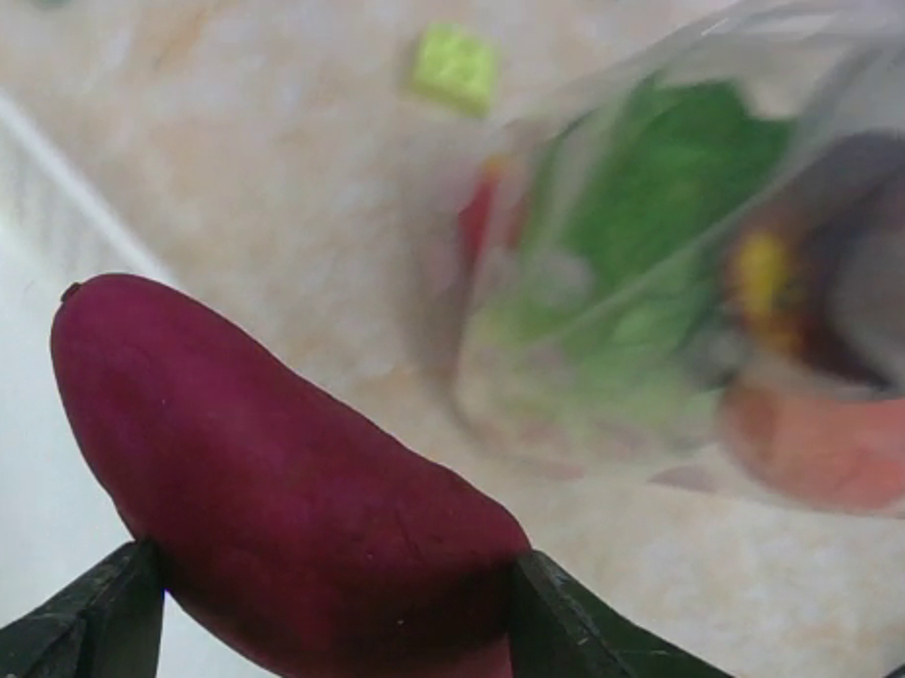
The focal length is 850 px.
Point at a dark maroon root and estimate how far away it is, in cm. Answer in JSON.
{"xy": [290, 512], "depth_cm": 13.2}
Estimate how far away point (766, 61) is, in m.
0.24
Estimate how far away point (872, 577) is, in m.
0.49
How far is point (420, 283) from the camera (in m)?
0.43
